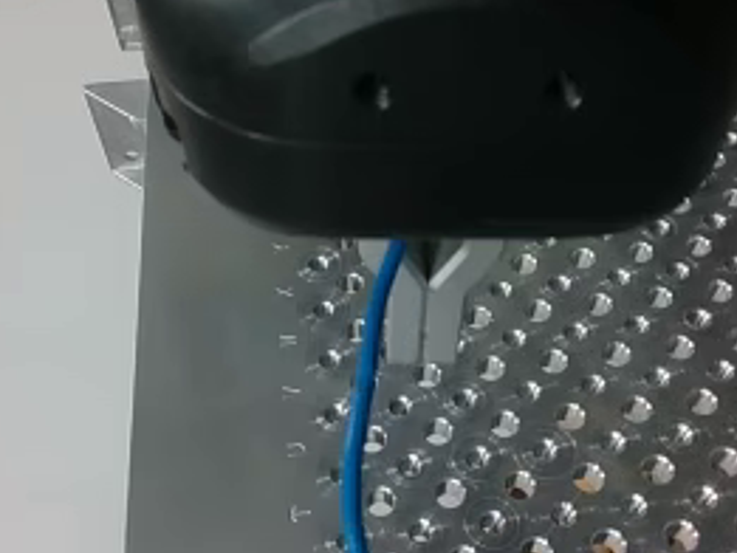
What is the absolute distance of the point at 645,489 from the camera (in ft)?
0.796

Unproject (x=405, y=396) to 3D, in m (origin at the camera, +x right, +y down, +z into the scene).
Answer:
(0.011, 0.037, 0.263)

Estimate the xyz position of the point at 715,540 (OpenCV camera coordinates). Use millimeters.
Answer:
(94, 72, 233)

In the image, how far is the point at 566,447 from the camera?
0.252 m

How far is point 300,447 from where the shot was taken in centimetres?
25.4

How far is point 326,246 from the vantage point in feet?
0.991

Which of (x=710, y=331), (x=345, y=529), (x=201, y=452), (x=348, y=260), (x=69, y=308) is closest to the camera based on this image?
(x=345, y=529)

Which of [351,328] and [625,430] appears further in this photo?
[351,328]

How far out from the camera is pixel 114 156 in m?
0.398

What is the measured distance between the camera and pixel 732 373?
0.873 ft

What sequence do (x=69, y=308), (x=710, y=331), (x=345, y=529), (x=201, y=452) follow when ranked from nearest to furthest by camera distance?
(x=345, y=529) → (x=201, y=452) → (x=710, y=331) → (x=69, y=308)

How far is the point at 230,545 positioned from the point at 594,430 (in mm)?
111

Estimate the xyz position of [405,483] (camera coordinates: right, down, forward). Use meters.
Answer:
(0.011, 0.060, 0.245)

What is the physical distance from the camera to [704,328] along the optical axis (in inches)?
10.88

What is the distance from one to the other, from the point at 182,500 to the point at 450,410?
3.28 inches

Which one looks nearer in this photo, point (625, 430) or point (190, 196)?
point (625, 430)

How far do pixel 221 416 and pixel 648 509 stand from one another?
0.416ft

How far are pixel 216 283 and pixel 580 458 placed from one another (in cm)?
13.2

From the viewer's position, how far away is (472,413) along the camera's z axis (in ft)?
0.850

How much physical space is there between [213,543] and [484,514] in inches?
2.99

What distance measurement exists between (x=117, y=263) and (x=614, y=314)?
22.8 cm

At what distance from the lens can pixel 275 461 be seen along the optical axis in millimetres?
251

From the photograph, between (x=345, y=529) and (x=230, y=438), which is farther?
(x=230, y=438)
